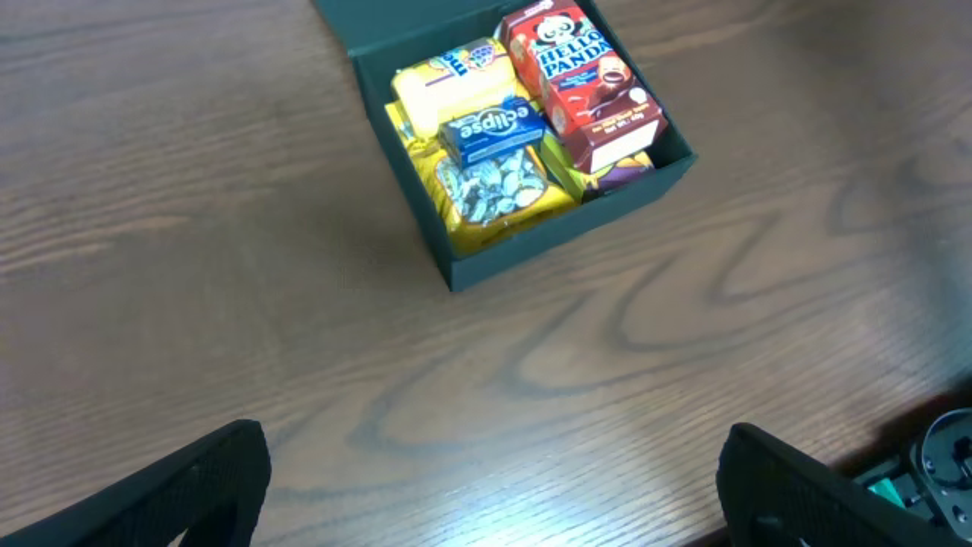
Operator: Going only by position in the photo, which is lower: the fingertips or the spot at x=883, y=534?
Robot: the spot at x=883, y=534
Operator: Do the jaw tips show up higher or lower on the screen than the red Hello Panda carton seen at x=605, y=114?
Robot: lower
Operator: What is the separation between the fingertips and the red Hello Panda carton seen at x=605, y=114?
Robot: 0.304 m
